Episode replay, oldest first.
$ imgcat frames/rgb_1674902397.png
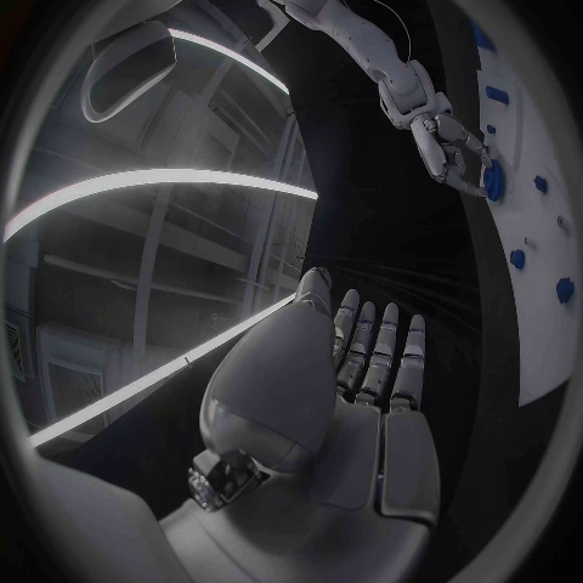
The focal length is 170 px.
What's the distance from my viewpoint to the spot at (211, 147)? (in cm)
174
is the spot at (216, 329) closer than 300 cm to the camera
Yes
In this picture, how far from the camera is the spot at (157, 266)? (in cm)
161
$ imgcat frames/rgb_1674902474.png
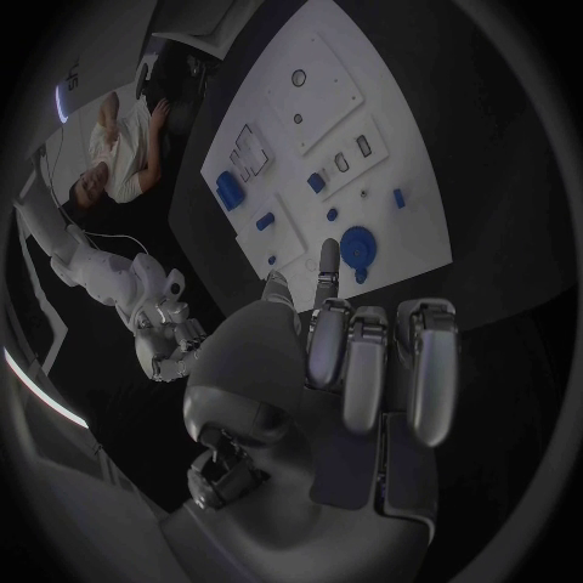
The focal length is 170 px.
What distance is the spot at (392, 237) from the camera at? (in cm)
22
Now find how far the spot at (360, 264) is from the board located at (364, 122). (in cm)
17
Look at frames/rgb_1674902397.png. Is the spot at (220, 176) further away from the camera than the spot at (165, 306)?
No
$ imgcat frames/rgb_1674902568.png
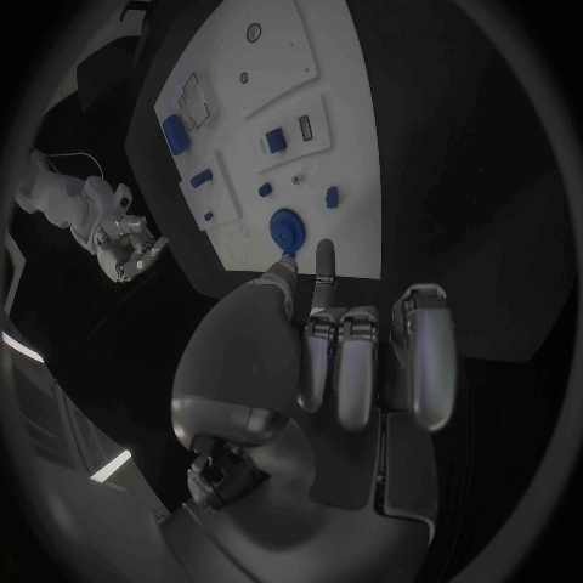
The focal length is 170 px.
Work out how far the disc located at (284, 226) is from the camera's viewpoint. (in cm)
24
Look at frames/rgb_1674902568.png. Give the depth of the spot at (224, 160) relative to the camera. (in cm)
22
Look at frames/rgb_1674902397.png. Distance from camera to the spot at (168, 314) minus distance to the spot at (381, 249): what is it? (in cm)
71
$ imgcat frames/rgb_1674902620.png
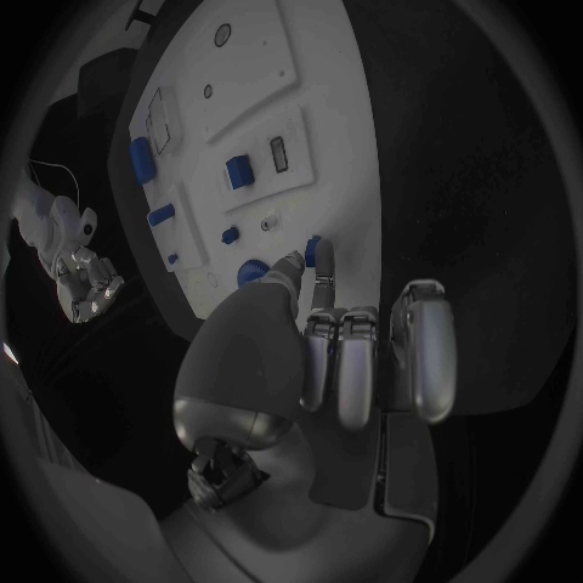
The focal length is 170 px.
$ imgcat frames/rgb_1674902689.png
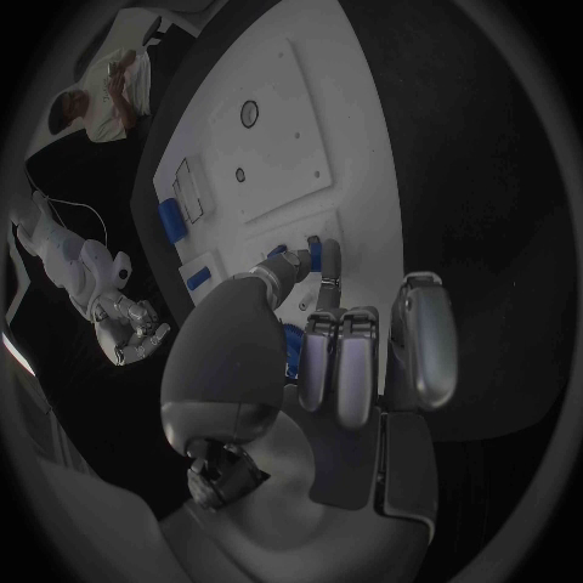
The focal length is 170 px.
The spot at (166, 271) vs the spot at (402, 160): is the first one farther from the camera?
Yes
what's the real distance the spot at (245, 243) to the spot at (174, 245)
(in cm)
25
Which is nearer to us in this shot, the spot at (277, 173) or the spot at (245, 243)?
spot at (277, 173)
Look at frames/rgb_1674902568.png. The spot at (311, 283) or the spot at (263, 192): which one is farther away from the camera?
spot at (311, 283)
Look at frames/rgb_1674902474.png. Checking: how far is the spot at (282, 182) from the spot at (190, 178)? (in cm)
30
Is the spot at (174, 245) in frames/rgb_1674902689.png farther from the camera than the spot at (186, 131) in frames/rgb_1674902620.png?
Yes
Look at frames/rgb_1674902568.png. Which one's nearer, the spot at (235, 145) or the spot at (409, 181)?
spot at (409, 181)
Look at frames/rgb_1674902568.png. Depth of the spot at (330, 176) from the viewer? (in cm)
18
